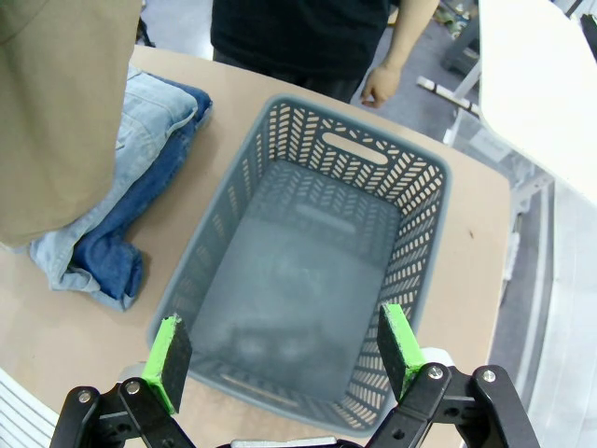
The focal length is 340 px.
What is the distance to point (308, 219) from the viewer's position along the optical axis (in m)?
0.444

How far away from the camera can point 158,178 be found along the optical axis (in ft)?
1.277

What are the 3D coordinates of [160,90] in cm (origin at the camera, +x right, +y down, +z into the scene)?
(-17.8, -18.5, 38.9)

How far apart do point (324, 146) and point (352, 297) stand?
191mm

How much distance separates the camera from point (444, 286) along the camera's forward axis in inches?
17.35

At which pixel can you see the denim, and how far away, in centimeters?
(148, 120), 35.8 centimeters

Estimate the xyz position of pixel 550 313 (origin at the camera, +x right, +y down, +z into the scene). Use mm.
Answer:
(1226, 389, 1294)

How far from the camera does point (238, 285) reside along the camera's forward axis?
40.6 centimetres

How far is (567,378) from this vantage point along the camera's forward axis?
1.003m

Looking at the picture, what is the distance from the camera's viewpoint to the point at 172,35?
66.34 inches

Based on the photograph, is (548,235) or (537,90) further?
(548,235)

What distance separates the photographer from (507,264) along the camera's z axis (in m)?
1.405

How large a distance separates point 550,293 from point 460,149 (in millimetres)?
879

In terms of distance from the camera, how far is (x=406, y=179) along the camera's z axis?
0.407 meters

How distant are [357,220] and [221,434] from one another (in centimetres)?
32.4

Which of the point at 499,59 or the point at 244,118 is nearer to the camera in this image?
the point at 244,118

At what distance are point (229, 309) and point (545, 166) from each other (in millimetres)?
664

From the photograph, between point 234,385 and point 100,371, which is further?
point 100,371
